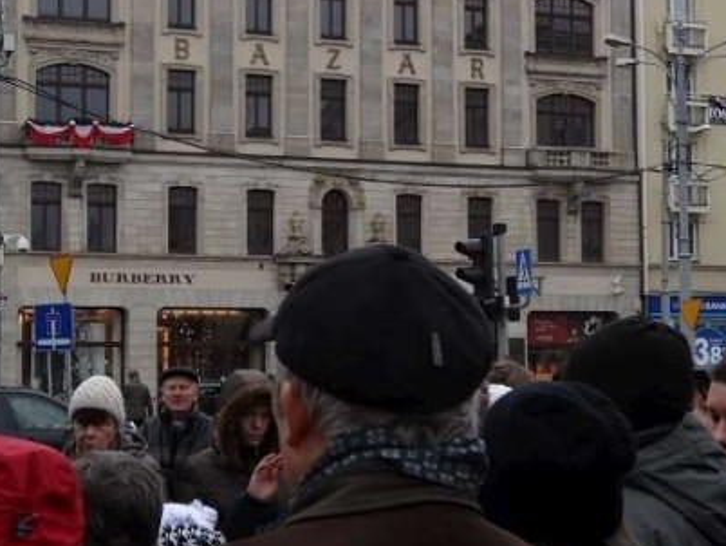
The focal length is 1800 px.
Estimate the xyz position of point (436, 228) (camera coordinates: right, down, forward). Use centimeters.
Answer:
(238, -144, 5870)

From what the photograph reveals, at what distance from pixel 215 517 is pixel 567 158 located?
179 feet

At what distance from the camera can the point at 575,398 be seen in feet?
11.8

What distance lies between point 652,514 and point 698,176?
189 ft

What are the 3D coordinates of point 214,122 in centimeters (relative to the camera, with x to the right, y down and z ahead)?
(-466, -472, 5618)

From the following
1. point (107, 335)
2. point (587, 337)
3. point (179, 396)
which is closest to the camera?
point (587, 337)

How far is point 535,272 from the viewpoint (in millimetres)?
59310

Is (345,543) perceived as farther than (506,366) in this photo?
No

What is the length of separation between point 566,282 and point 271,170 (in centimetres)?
1074

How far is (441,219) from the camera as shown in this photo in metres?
59.0

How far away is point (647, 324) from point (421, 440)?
8.54ft

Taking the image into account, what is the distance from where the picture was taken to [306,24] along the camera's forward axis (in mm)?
57620

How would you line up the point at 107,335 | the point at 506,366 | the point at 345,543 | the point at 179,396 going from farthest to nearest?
the point at 107,335, the point at 179,396, the point at 506,366, the point at 345,543

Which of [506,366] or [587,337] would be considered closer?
[587,337]

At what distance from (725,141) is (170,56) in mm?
19480

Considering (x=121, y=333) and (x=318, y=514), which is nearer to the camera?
(x=318, y=514)

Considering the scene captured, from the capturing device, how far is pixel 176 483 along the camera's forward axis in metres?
9.26

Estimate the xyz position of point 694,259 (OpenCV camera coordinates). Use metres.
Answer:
(11.18, -0.46, 61.07)

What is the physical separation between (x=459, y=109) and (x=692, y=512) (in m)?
55.1

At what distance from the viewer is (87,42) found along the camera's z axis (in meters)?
54.5

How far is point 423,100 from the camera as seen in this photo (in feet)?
194

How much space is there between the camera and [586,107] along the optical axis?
61.7 m

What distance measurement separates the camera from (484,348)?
2.76 metres
